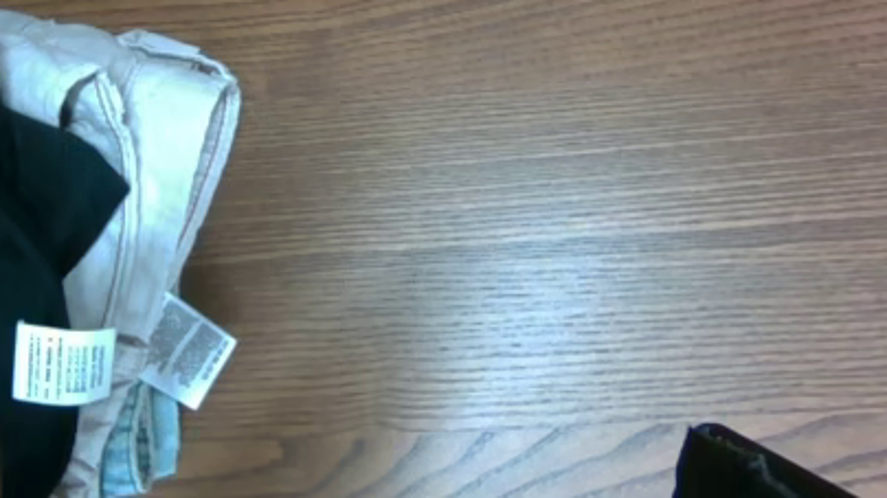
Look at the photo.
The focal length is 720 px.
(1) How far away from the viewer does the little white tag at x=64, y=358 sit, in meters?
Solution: I'd say 0.236 meters.
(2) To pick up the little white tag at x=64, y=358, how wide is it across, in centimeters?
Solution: That'd be about 3.0 centimeters.
